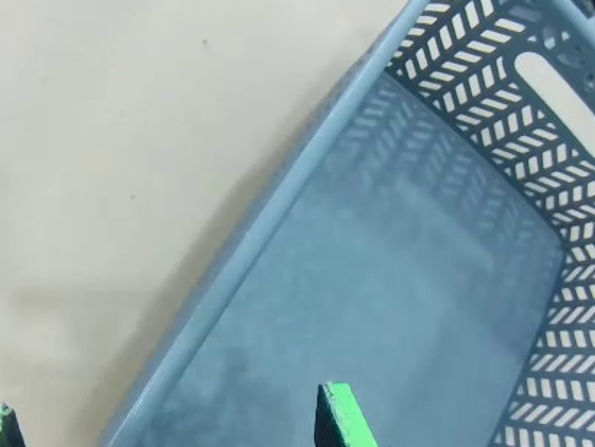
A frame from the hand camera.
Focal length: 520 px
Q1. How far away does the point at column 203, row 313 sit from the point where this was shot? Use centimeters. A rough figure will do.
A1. 13 cm

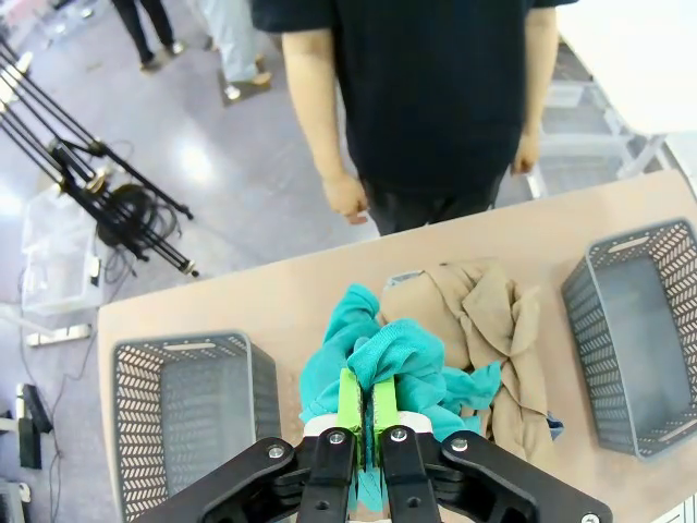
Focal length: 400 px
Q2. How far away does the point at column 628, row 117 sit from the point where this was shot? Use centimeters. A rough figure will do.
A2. 66 cm

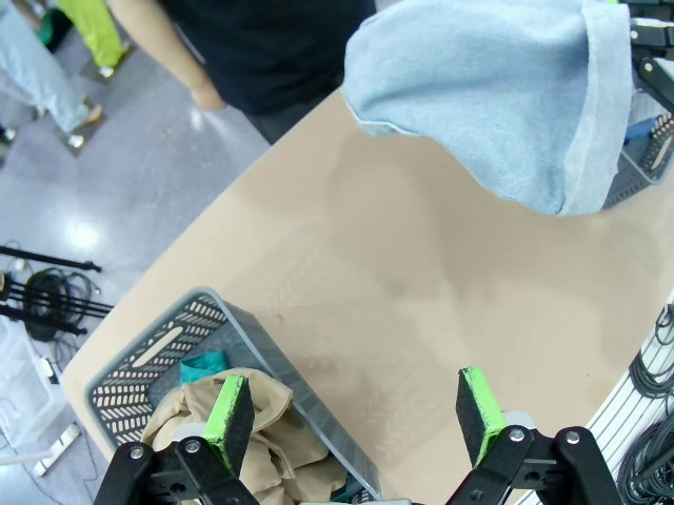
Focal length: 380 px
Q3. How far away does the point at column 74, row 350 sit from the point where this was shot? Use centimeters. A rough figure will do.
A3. 144 cm

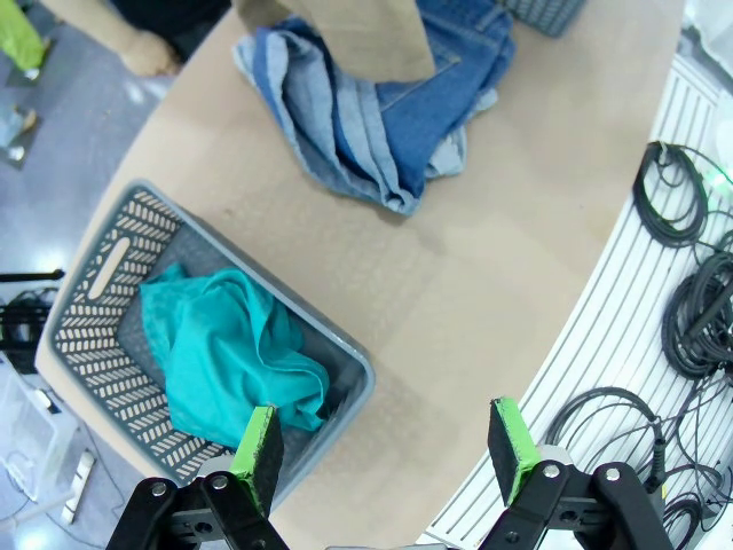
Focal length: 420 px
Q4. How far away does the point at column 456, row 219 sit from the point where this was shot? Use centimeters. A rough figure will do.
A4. 46 cm

